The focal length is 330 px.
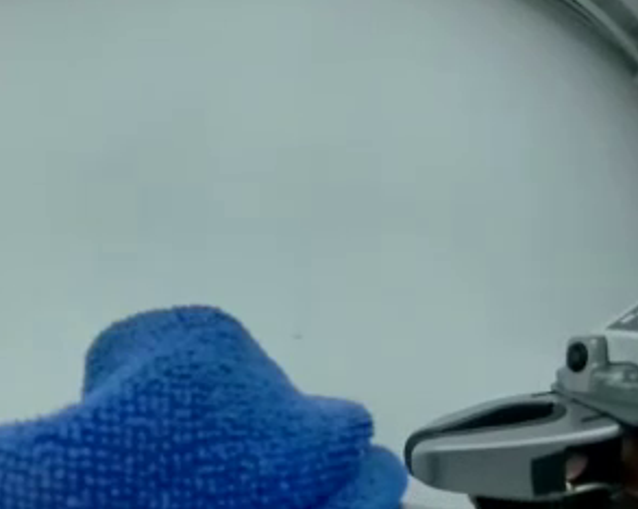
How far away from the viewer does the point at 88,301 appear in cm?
52.8

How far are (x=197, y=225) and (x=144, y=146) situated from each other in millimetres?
220

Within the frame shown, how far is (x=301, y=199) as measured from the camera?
708mm

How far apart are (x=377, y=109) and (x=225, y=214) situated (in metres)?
0.471

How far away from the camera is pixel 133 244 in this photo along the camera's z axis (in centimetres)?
58.2

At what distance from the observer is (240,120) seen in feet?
2.356

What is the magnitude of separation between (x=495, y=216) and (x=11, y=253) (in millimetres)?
1150

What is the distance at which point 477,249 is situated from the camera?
0.827 meters

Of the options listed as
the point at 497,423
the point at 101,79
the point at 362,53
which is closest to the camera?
the point at 497,423

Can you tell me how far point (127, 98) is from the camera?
0.657 meters

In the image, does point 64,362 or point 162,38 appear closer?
point 64,362

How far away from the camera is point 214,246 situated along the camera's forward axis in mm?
628

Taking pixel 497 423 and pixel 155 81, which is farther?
pixel 155 81

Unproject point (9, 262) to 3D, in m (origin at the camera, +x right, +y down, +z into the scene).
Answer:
(-0.631, -0.014, 0.491)

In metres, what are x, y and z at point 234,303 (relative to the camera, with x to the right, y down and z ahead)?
(-0.160, 0.092, 0.613)

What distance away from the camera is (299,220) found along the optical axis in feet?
2.279

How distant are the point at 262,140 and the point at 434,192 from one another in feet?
1.364

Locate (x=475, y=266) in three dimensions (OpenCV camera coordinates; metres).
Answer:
(0.378, 0.020, 0.813)

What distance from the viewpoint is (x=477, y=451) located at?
0.140 m

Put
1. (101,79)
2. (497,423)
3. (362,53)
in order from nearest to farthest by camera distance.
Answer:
(497,423) < (101,79) < (362,53)

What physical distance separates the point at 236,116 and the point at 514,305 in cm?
80.7

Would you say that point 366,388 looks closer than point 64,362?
No

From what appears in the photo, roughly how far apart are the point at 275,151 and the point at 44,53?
68.0 cm
